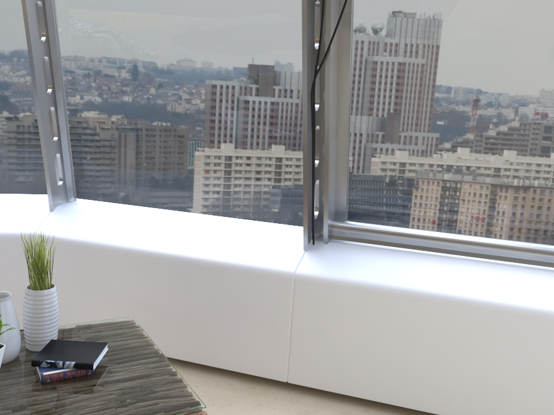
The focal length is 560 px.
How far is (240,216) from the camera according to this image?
10.9 ft

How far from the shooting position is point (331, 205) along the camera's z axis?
2.93m

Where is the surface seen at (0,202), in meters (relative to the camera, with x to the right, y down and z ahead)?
(-1.73, -0.03, 3.49)

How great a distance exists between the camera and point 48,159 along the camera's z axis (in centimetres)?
329

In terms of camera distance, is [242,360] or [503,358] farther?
[242,360]

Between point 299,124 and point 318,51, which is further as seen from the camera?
point 299,124

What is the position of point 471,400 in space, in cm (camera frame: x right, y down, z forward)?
(89, 88, 255)

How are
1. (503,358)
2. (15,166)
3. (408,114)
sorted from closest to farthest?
(503,358) → (408,114) → (15,166)

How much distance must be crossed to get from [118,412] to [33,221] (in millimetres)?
1840

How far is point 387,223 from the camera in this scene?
304cm

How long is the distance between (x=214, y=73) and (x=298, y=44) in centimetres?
50

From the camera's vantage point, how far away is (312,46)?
2.54 metres

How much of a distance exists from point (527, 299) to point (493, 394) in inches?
18.0

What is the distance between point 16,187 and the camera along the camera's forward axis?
359 cm

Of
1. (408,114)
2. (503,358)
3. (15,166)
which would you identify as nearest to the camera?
(503,358)

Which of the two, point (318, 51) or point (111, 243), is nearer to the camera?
point (318, 51)

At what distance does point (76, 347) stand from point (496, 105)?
2109mm

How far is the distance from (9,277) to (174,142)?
1218 millimetres

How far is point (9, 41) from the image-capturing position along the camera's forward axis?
125 inches

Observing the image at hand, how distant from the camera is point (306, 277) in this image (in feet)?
8.89

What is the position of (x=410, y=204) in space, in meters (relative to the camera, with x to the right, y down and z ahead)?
(0.71, -0.02, 2.96)

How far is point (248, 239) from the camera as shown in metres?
3.02

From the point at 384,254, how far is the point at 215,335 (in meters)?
0.97
